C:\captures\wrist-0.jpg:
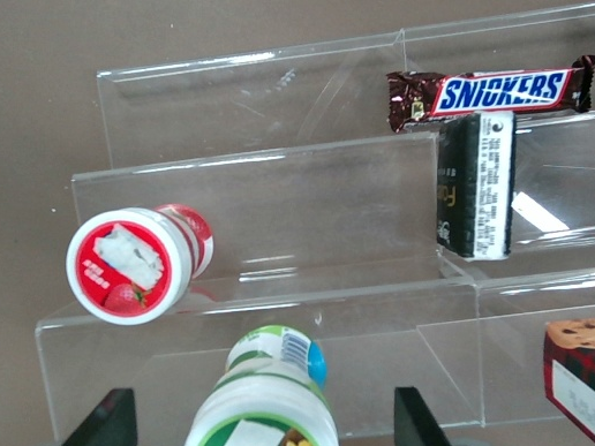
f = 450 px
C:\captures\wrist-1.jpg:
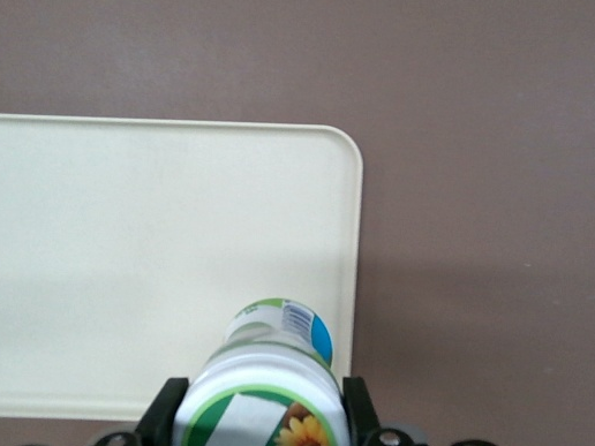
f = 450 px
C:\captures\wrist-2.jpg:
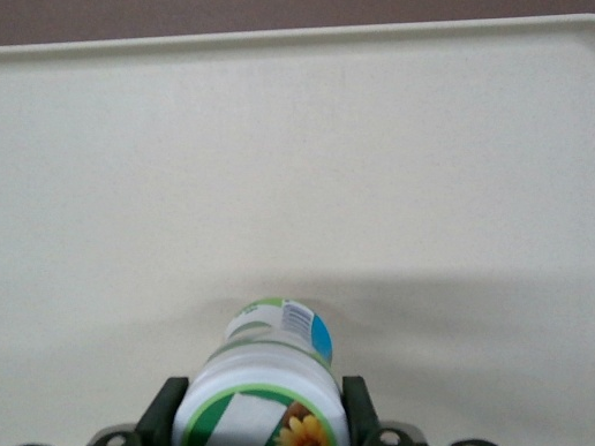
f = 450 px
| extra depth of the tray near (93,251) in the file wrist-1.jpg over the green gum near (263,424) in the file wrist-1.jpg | 0.261 meters |
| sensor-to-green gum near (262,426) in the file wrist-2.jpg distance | 0.124 meters |
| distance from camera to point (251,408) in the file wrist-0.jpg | 0.144 meters |
